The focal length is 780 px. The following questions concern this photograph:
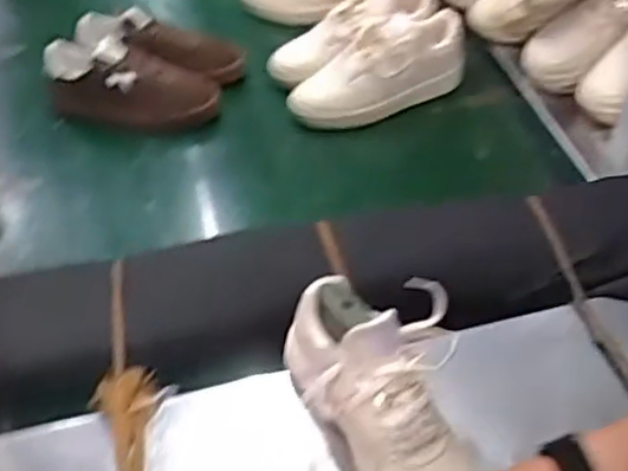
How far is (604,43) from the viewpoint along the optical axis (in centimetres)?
98.9

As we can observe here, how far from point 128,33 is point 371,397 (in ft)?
2.352

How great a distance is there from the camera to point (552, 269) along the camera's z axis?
0.859m

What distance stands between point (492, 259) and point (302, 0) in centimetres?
61.2

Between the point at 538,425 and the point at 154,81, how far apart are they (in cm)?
70.8

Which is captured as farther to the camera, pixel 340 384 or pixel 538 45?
pixel 538 45

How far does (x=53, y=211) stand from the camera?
3.408ft

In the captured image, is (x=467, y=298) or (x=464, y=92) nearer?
(x=467, y=298)

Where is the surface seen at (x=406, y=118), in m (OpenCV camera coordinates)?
(0.133, -0.168, 1.139)

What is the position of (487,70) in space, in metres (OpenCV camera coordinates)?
(0.260, -0.246, 1.182)

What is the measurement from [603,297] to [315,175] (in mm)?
418

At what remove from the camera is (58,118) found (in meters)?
1.098

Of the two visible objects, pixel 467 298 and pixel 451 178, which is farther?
pixel 451 178

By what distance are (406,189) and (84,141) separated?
0.453m

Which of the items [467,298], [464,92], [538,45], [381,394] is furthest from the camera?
[464,92]

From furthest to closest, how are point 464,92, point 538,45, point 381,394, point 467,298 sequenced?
point 464,92 > point 538,45 > point 467,298 > point 381,394

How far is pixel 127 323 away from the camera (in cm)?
81.9

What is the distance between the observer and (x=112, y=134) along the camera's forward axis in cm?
110.6

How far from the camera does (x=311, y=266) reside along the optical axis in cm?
87.7

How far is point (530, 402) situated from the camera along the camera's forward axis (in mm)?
782

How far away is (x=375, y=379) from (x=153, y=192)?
511 mm

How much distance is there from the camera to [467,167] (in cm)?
107.3

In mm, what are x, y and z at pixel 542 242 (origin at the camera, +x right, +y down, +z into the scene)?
(255, 8, 872)
